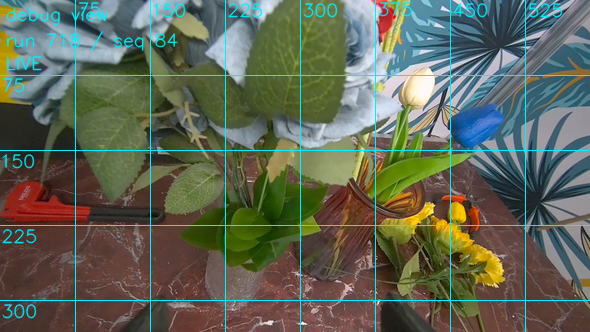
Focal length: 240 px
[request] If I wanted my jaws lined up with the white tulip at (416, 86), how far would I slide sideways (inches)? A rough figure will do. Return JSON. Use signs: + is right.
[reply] {"right_in": 7}
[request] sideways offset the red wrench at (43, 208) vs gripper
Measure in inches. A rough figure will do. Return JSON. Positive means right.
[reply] {"right_in": -14}
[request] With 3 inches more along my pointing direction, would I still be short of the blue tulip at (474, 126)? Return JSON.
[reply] {"answer": true}
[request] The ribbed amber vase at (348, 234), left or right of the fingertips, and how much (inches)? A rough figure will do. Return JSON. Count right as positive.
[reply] {"right_in": 4}
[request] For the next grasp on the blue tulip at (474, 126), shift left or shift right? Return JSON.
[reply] {"answer": "right"}
